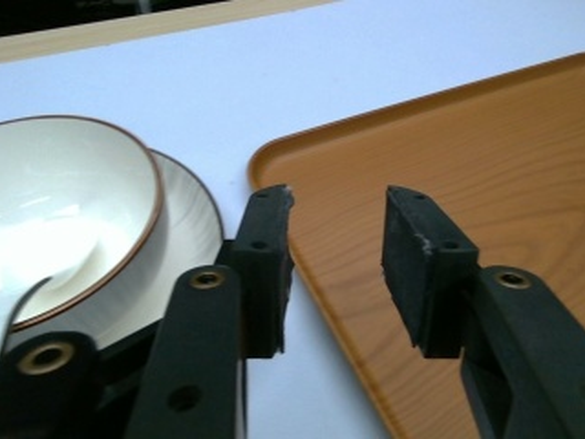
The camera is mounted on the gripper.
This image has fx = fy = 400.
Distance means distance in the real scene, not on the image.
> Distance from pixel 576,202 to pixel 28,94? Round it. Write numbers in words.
Forty-one centimetres.
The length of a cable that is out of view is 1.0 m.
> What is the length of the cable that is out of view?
1.0 m
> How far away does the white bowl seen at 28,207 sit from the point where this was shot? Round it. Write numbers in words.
Twenty centimetres.
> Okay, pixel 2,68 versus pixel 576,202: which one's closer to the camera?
Pixel 576,202.
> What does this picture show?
It shows a black gripper above a pale table, with a white bowl and dish on one side and a brown wooden-looking tray on the other.
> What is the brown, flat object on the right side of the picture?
It is a wood-grain tray with a raised rim.
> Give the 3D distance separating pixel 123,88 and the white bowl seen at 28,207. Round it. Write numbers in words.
Sixteen centimetres.
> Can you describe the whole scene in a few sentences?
A black two-fingered gripper reaches over a pale table surface. To the right lies a brown wood-grain tray with rounded corners, and to the left a white bowl with a brown rim sits on a matching dish. Part of a utensil-like handle shows at the left edge.
